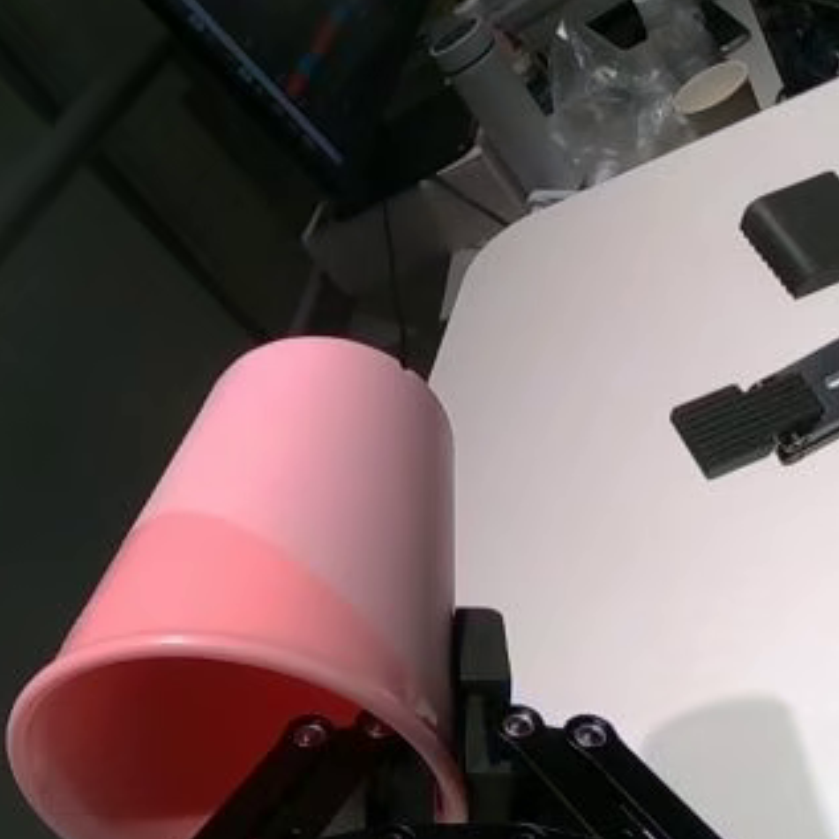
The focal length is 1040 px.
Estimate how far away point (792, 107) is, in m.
0.670
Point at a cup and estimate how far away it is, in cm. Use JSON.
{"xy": [273, 588], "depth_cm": 13.5}
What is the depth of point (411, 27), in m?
1.432
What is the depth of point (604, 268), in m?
0.671
